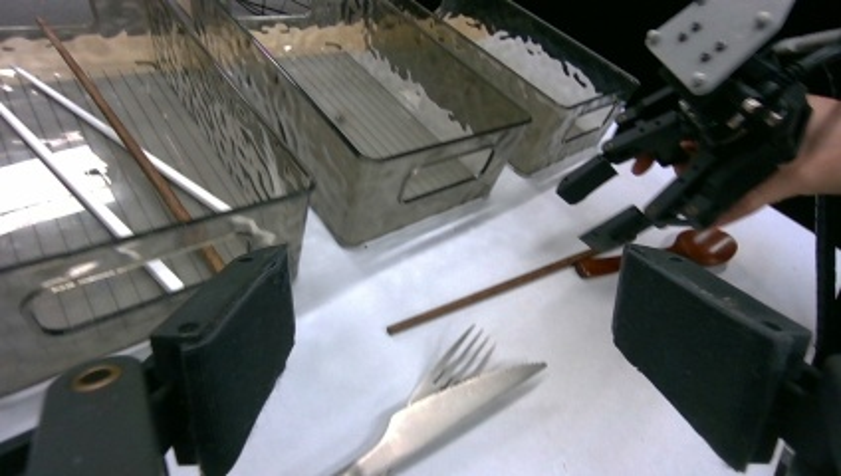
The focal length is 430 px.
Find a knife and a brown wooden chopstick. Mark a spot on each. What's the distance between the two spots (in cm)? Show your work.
Knife: pixel (427, 421), depth: about 21.5 cm
Brown wooden chopstick: pixel (173, 203), depth: about 26.0 cm
Gap in the image plane: about 19.1 cm
Depth gap = 26.0 - 21.5 = 4.5 cm
Total distance = sqrt(gap in the image plane^2 + depth gap^2) = sqrt(19.1^2 + 4.5^2) = 19.6 cm
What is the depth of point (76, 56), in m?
0.325
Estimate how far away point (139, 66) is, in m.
0.348
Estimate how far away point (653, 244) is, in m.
0.388
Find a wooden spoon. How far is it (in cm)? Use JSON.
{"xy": [709, 246], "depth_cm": 37.4}
